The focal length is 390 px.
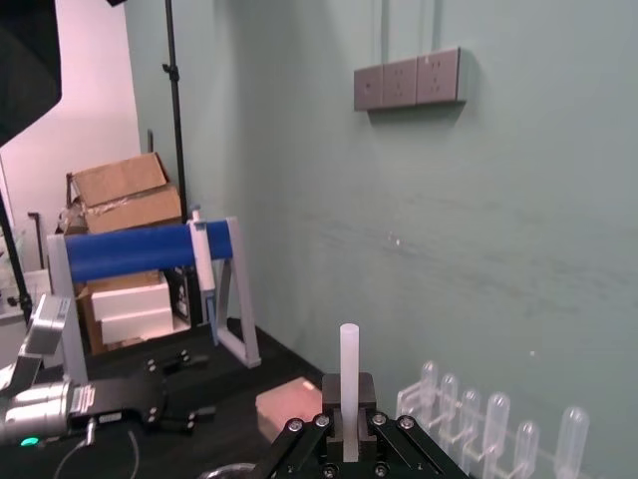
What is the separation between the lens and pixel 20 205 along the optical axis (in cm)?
218.3

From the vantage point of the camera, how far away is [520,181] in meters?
0.648

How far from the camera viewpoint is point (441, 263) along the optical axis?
801 millimetres

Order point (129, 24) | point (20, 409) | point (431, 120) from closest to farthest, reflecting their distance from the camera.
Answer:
1. point (20, 409)
2. point (431, 120)
3. point (129, 24)

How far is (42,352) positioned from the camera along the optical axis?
0.356 metres

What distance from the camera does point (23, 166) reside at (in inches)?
84.70

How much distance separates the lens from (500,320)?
0.717m

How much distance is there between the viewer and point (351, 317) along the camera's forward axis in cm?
105.9

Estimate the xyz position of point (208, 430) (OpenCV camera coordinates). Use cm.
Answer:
(-16.7, 27.0, 57.0)

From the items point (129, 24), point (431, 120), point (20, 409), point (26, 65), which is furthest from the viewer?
point (129, 24)

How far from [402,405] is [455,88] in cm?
54.7

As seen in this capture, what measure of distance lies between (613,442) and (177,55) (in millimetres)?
1941

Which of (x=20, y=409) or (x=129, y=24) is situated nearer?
(x=20, y=409)

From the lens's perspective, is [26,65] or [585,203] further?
[26,65]

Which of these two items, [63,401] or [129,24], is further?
[129,24]

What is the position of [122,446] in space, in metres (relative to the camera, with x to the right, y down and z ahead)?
(-0.278, 0.277, 0.537)

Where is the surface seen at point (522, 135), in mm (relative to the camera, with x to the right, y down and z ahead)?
(325, -180, 634)

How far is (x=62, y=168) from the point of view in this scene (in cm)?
225.9

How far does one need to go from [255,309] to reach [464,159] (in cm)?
102.6

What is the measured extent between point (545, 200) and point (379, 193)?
0.365 meters

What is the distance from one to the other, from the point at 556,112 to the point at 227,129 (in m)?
1.148

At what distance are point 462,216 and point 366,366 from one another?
0.503 meters

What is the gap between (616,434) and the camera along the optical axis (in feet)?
1.948
